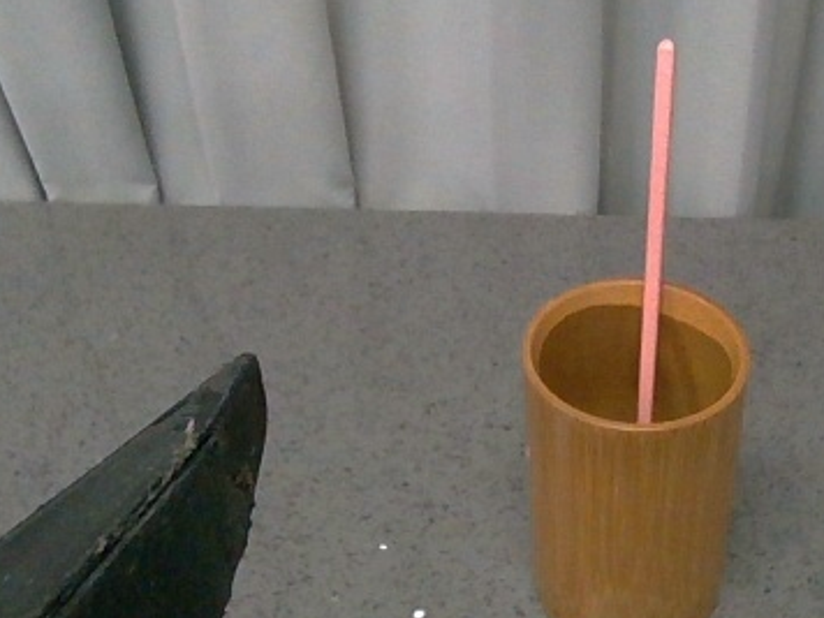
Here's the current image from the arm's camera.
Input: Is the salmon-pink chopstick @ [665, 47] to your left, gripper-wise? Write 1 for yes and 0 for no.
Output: 0
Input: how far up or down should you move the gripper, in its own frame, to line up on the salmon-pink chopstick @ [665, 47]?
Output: 0.068 m down.
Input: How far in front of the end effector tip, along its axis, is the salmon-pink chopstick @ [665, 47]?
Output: ~0.262 m.
